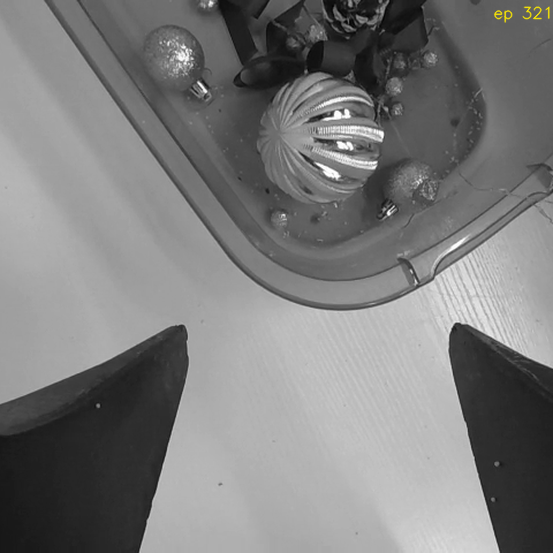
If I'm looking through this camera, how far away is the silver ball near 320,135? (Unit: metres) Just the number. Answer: 0.251
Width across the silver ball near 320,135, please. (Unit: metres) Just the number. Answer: 0.072
